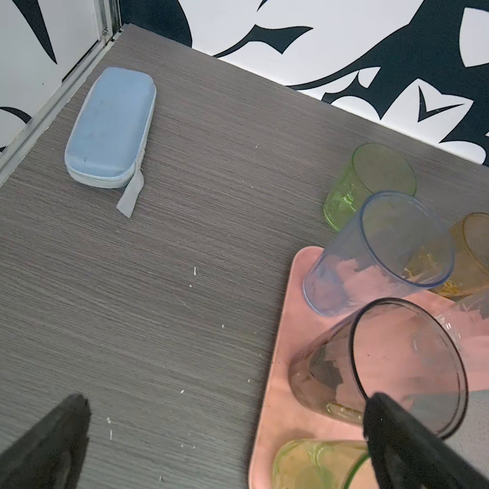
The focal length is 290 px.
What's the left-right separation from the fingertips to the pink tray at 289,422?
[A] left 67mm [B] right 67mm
[B]
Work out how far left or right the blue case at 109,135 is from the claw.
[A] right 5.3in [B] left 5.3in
[B]
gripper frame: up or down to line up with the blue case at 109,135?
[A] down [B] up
[B]
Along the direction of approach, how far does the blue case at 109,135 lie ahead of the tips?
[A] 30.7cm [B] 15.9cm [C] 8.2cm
[A]
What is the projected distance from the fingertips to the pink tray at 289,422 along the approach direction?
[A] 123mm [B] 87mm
[A]
